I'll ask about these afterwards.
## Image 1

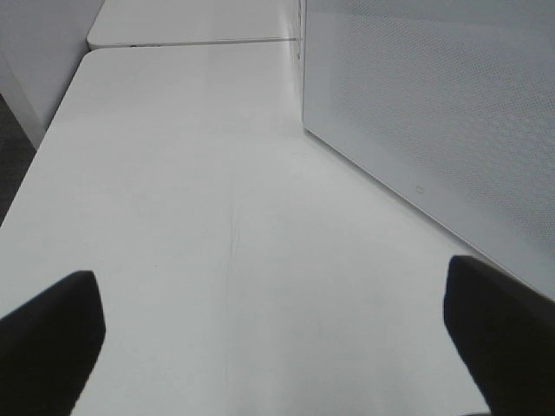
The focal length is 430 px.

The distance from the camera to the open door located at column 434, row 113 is 37.7 centimetres.
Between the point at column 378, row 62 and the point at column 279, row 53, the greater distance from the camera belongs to the point at column 279, row 53.
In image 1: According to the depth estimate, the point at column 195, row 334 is 38.0 centimetres from the camera.
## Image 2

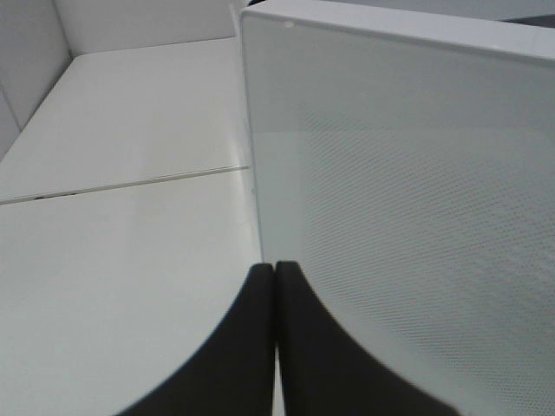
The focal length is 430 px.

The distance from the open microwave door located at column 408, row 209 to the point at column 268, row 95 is 9.9 centimetres.
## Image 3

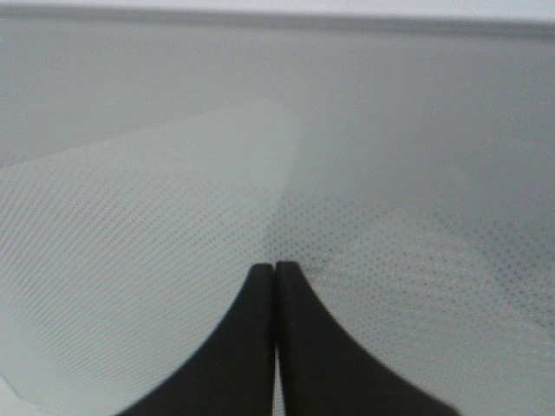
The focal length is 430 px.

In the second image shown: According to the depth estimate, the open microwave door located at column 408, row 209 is 21.5 centimetres from the camera.
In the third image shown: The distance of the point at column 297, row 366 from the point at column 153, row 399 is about 2.3 centimetres.
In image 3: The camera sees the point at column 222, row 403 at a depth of 6.1 centimetres.
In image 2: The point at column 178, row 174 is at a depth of 60.3 centimetres.
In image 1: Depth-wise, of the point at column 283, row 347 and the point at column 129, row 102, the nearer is the point at column 283, row 347.
